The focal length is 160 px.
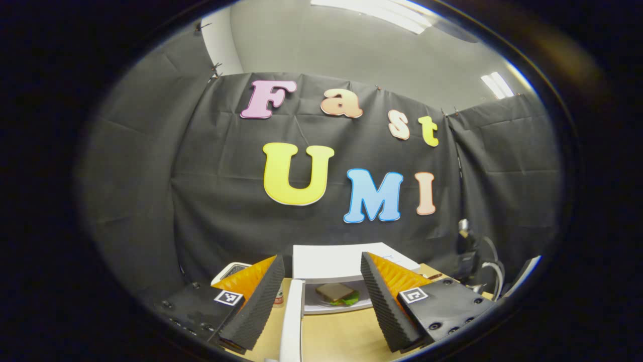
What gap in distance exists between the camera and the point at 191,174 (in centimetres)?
60.3

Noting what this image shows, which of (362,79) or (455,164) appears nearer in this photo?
(455,164)

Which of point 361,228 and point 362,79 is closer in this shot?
point 361,228

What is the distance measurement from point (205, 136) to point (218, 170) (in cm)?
23.6

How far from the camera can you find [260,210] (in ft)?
2.271

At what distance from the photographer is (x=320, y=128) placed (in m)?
0.821

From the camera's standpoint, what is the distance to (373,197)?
0.835m

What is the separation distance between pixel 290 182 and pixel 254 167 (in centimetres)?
19.4

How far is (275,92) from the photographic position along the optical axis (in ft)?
2.599

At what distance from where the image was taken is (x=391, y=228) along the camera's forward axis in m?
0.834

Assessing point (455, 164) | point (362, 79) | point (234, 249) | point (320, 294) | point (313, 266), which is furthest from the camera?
point (362, 79)

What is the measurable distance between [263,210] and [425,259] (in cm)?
108.8

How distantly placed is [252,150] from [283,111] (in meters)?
0.306

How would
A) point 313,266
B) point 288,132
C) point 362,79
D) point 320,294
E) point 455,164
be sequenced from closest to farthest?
point 313,266 < point 320,294 < point 288,132 < point 455,164 < point 362,79

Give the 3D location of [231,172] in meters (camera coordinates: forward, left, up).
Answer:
(0.675, 0.423, 0.066)

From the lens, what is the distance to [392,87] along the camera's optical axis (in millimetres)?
1457

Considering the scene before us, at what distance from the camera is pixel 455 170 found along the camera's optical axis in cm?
91.6

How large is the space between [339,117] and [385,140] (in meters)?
0.315

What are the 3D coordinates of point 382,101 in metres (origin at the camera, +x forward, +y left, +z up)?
(0.932, -0.430, 0.660)

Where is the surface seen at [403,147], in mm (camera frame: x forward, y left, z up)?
(913, -526, 274)

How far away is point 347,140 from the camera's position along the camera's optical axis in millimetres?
848

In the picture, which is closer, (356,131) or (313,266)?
(313,266)

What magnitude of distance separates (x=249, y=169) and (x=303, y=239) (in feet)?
1.510
